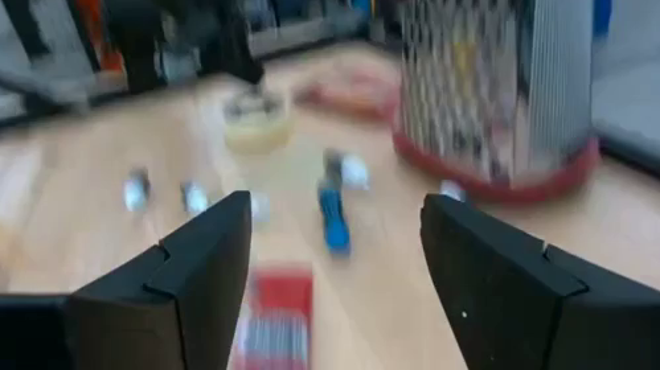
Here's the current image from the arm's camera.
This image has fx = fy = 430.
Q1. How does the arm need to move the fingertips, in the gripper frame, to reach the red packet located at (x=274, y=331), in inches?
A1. left by 0.8, down by 5.3, forward by 3.6

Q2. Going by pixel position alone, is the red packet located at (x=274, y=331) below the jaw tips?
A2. yes

